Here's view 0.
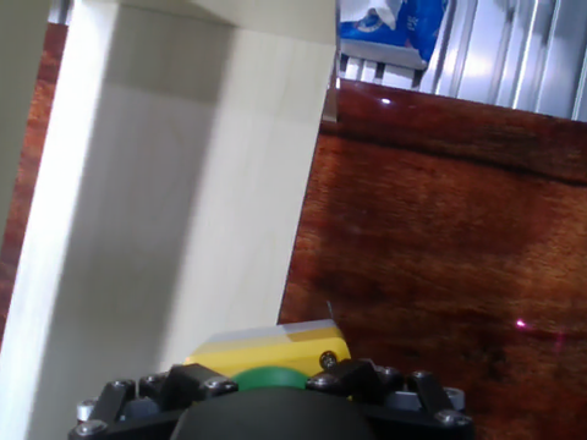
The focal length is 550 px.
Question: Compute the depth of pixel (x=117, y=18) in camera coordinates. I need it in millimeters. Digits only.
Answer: 341

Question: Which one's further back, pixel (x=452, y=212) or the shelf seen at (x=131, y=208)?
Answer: pixel (x=452, y=212)

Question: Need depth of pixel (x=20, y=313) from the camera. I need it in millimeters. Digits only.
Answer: 341

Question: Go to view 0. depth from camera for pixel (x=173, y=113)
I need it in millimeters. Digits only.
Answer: 337

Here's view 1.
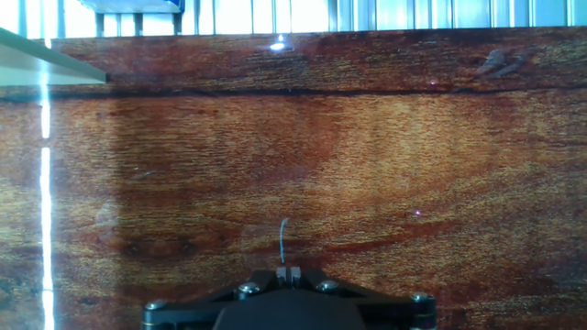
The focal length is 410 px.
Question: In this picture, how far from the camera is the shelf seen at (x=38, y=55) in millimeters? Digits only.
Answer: 307

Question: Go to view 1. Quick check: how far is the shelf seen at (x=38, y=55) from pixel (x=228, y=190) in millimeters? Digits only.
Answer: 200

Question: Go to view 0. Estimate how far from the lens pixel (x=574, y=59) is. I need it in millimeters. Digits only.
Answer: 577

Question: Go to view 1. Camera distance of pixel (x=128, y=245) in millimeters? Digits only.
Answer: 425

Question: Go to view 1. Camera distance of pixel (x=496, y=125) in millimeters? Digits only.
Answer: 422

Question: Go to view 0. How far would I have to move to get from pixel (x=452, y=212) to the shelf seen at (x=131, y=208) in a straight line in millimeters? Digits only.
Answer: 359

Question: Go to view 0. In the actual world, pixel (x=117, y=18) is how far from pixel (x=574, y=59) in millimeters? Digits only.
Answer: 465

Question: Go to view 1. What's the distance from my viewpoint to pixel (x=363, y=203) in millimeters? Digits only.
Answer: 423

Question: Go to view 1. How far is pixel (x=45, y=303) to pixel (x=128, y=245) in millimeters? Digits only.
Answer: 104

